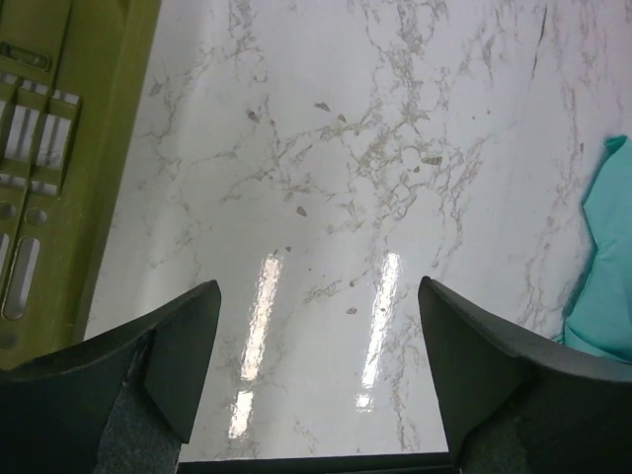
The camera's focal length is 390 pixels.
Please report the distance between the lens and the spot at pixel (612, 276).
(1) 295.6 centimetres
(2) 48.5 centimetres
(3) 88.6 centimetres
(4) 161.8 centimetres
2
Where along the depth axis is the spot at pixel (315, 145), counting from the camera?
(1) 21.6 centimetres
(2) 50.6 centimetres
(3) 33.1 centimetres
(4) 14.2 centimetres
3
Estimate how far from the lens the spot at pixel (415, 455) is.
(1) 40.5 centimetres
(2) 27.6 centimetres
1
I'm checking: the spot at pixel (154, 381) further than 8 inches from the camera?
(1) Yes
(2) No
2
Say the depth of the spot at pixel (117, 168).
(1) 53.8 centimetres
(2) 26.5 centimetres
2
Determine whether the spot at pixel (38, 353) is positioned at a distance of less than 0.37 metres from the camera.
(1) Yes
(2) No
1
